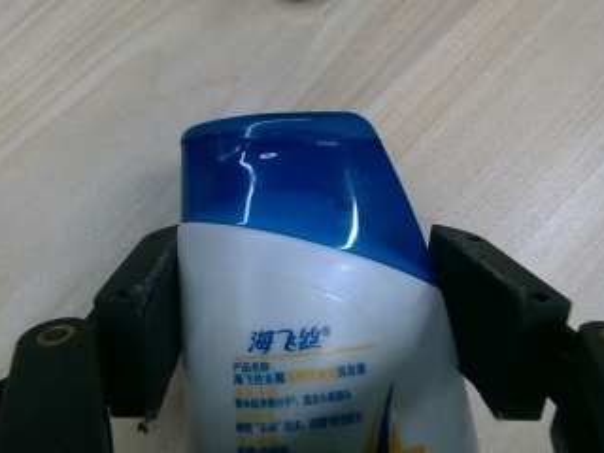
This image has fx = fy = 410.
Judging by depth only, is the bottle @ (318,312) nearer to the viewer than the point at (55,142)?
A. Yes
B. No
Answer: A. Yes
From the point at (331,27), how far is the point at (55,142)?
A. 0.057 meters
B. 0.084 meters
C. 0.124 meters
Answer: B. 0.084 meters
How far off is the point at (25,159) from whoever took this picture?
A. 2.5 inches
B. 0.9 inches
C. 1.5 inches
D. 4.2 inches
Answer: D. 4.2 inches
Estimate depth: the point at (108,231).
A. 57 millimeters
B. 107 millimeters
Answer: B. 107 millimeters
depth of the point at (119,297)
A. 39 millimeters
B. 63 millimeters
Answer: B. 63 millimeters
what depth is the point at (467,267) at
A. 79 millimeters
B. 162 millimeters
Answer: A. 79 millimeters
